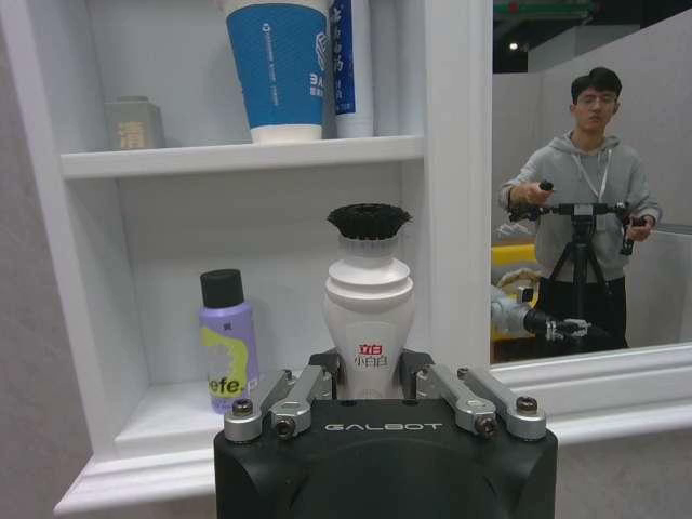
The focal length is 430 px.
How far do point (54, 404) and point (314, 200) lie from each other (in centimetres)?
29.4

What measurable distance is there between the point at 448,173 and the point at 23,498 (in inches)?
19.11

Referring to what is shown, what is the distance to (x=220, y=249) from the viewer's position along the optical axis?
35.6 cm

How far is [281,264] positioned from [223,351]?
0.09 meters

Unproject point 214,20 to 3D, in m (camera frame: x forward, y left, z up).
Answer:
(0.324, 0.103, 0.189)

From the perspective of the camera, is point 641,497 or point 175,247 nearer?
point 175,247

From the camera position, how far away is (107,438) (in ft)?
0.96

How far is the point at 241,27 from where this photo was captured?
267 mm

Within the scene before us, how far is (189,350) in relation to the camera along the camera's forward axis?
0.37 m

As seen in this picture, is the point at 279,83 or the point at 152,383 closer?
the point at 279,83

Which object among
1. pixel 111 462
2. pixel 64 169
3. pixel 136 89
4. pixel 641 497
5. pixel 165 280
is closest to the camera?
pixel 64 169

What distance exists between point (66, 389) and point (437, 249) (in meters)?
0.34

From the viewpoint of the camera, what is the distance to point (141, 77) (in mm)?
323

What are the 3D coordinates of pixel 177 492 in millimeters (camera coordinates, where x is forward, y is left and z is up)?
(281, 115, -153)

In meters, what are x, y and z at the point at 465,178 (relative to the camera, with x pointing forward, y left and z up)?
(0.287, -0.080, 0.058)

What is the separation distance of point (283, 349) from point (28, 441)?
246 mm

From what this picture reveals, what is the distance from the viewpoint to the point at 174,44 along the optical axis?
0.32 m

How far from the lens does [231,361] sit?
31.3 cm

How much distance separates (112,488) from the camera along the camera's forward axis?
0.28 m

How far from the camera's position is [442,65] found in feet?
0.88

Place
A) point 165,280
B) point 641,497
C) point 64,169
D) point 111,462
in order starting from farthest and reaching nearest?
point 641,497 > point 165,280 > point 111,462 > point 64,169

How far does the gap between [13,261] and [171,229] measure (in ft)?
0.43

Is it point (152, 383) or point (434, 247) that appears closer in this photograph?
point (434, 247)
